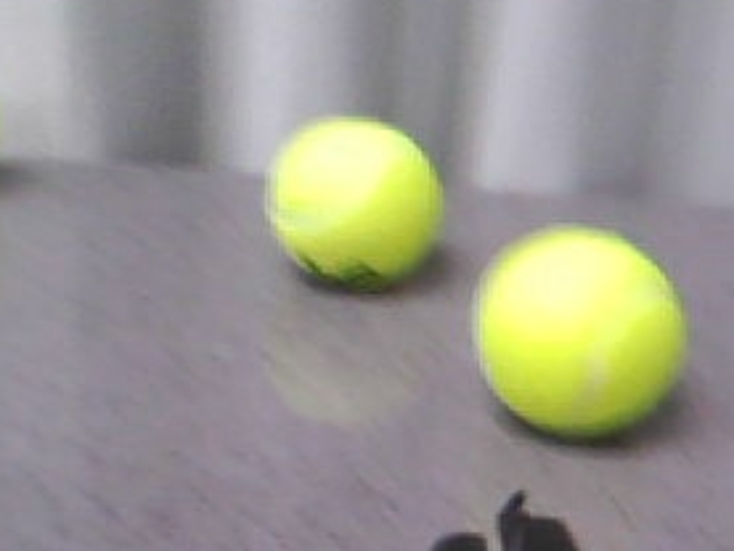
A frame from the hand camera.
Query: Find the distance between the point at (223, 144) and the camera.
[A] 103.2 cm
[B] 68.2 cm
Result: B
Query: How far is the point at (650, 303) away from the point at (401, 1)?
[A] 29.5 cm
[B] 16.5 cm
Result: A
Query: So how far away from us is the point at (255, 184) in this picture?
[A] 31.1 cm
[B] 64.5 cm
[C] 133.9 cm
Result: B
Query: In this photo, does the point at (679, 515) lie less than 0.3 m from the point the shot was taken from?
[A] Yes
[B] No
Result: B
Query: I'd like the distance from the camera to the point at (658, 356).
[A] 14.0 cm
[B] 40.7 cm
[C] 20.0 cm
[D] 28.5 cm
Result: B
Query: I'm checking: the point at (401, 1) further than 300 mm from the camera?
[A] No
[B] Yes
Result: B
